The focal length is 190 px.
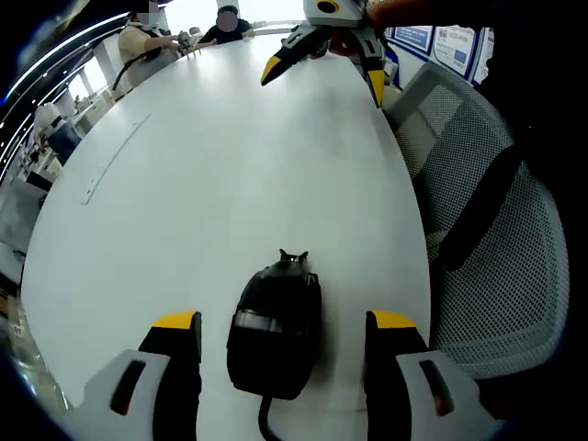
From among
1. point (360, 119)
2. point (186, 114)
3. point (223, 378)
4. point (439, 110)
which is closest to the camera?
point (223, 378)

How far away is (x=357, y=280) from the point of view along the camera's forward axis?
0.171 meters

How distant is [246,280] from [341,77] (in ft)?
1.754

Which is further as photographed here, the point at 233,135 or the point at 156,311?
the point at 233,135

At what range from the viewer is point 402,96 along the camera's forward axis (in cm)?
25.7

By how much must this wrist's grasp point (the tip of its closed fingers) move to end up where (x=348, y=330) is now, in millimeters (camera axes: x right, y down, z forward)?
(47, 35, 33)

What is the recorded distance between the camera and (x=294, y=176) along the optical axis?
9.07 inches

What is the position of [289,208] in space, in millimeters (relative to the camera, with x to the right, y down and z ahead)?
(-1, -18, 210)

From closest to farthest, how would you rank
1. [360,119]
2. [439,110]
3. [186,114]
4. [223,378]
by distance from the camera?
1. [223,378]
2. [439,110]
3. [360,119]
4. [186,114]

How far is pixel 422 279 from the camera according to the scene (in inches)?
6.56

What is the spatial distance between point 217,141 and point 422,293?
0.342 meters

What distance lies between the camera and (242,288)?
0.562ft

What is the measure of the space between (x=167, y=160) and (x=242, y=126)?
13.8 cm

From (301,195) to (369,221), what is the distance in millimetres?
81

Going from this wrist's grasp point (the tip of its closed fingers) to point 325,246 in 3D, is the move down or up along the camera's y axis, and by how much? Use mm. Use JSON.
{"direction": "up", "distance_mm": 37}

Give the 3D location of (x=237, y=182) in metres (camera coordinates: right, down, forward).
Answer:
(-0.066, -0.052, 0.230)

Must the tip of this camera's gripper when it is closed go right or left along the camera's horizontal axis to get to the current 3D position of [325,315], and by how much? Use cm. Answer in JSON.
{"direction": "right", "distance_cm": 2.7}

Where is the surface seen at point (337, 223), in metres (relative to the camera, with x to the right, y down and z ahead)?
(0.049, -0.001, 0.199)

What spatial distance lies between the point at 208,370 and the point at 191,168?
255mm

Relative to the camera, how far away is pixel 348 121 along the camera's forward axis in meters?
0.287

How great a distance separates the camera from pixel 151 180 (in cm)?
24.5

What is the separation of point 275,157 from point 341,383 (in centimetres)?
26.8

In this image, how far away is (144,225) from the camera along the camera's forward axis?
0.206m

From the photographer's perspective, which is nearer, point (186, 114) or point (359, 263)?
point (359, 263)

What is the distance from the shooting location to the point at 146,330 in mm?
145

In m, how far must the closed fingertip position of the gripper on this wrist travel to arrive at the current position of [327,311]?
0.054

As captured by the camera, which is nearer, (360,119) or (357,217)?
(357,217)
